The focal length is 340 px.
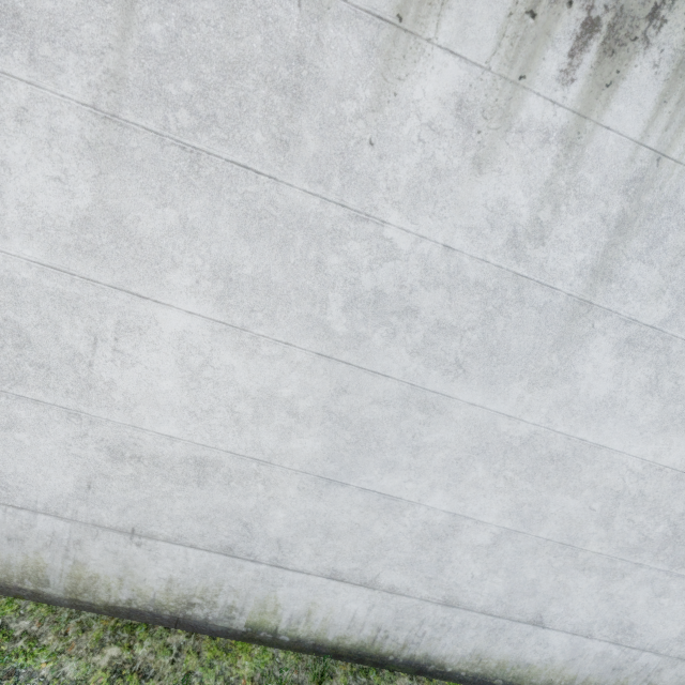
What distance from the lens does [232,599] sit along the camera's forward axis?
4.16 m

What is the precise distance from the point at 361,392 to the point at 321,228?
1639mm

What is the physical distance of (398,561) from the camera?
4141mm

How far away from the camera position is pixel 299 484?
12.4 feet

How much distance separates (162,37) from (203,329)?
230cm

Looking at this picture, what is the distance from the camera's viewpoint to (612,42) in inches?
110

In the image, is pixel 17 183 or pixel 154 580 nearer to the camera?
pixel 17 183

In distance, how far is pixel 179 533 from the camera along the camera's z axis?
386 cm

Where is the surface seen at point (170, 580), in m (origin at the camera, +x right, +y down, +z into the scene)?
(-2.02, 2.80, 4.03)

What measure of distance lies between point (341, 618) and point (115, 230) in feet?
16.6

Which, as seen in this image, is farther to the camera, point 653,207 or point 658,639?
point 658,639

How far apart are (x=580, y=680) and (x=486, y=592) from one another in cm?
237

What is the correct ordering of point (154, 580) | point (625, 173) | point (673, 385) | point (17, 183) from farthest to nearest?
point (154, 580) → point (673, 385) → point (625, 173) → point (17, 183)

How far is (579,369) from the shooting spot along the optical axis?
141 inches

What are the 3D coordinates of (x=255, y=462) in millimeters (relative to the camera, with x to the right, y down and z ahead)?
(-935, 1290, 3670)

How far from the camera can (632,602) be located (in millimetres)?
4539

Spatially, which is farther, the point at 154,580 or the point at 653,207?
the point at 154,580

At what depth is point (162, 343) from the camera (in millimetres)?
3264

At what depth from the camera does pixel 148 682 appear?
3.70m

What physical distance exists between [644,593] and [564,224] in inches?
196

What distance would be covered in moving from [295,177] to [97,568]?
15.7ft

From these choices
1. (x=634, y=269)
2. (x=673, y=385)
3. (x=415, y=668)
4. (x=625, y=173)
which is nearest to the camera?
(x=625, y=173)

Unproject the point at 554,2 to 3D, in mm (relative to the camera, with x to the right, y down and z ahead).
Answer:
(1676, -2680, 2701)
